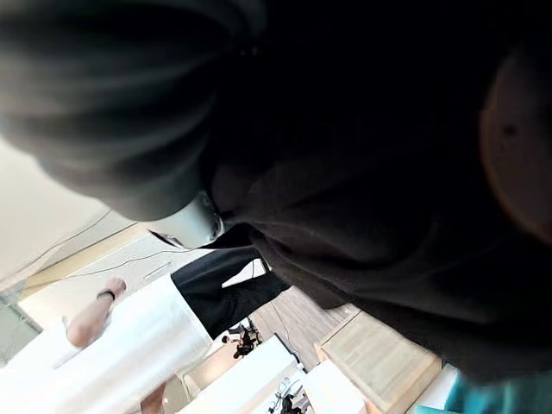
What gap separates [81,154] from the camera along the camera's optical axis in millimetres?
62

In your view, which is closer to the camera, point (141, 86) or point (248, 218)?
point (141, 86)

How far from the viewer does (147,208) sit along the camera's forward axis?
0.081m

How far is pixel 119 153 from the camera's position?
63mm

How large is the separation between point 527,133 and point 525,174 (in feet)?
0.052

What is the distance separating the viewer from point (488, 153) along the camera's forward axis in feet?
0.208

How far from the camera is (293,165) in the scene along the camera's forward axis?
6.7cm

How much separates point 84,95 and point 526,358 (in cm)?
14.9

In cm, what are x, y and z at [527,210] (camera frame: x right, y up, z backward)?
(7.3, 0.2, -7.3)

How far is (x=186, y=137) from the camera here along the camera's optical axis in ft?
0.219

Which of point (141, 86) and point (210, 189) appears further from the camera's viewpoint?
point (210, 189)

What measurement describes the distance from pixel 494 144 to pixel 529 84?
15mm

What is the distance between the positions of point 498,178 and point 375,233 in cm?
3.6

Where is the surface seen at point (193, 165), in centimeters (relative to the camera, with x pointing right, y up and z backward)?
(-2.2, 1.5, -7.4)

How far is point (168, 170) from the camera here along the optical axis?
70 millimetres

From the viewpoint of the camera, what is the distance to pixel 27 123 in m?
0.057

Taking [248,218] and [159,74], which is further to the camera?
[248,218]

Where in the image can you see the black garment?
[379, 215]
